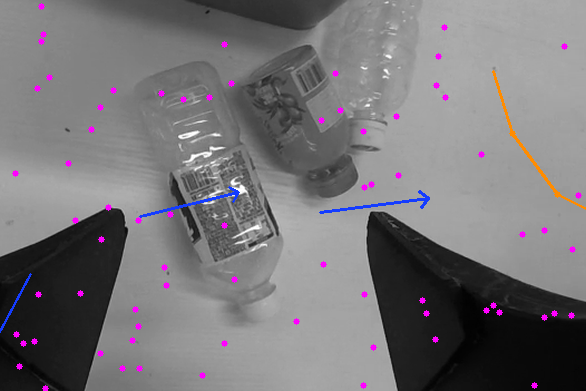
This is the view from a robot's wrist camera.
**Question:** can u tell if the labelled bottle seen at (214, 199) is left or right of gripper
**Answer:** left

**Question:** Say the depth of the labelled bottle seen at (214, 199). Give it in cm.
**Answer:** 30.3 cm

